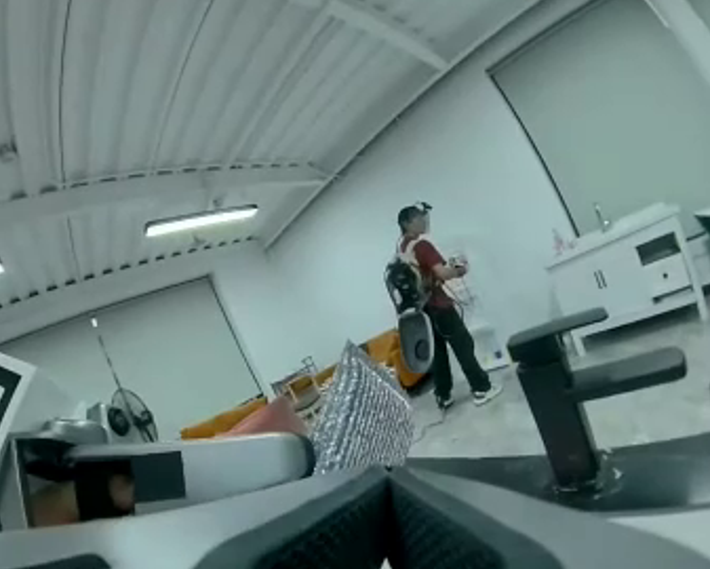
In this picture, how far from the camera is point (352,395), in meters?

0.15 meters

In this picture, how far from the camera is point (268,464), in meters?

0.12 meters

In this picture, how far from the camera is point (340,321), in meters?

4.23 meters

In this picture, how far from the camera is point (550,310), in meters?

2.49 meters

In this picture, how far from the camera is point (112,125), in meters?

1.79 meters

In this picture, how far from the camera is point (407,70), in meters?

2.62 meters

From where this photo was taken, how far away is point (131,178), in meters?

2.36 meters

